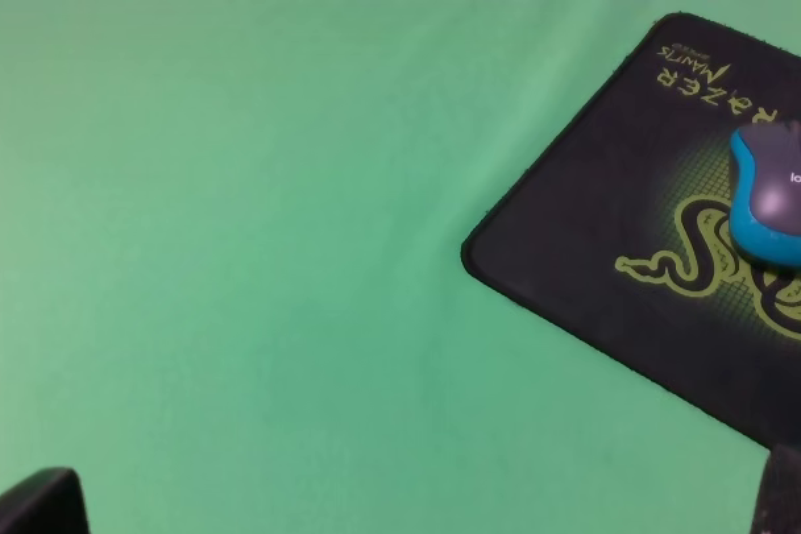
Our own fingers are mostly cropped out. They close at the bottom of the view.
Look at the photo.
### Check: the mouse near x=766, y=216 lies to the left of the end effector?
No

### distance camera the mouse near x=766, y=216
0.401 m

